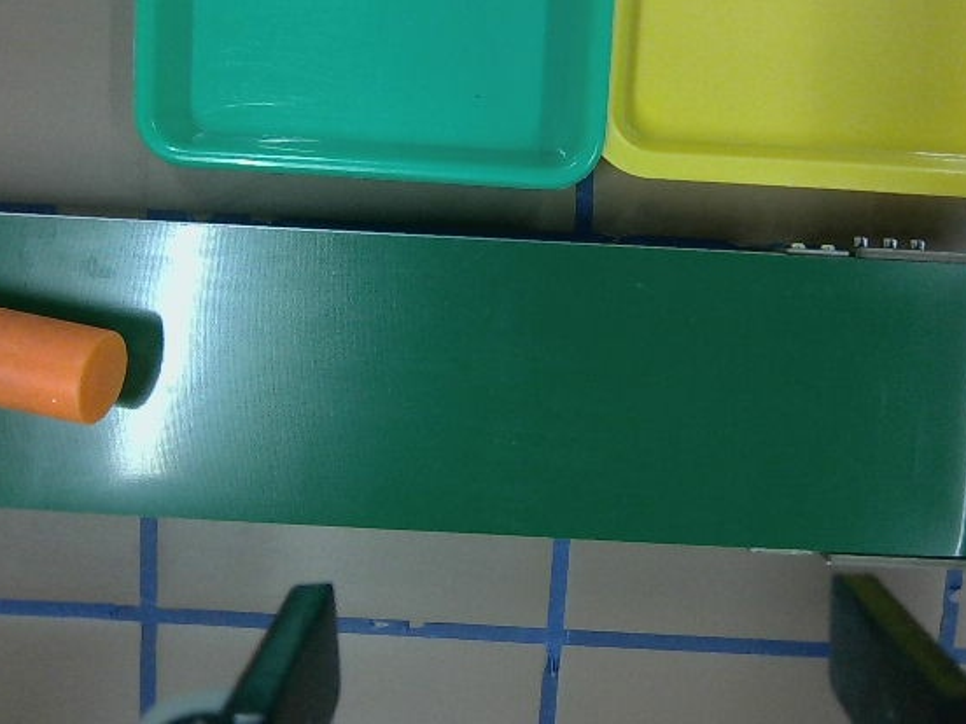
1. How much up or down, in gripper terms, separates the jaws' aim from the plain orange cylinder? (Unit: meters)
up 0.007 m
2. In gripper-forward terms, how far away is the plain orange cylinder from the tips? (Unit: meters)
0.217 m
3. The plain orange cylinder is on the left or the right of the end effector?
left
